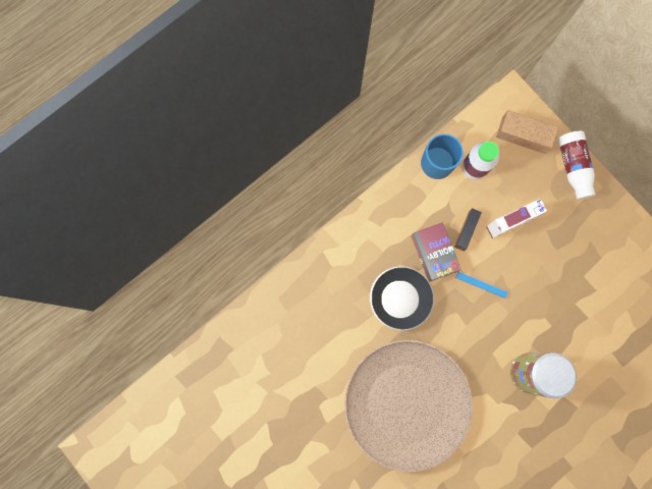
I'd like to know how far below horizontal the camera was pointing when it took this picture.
81°
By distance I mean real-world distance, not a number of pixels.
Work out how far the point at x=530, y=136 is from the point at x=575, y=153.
0.08 meters
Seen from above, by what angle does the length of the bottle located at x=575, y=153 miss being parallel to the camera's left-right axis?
80°
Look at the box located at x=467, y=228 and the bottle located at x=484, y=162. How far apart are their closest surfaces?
0.06 meters
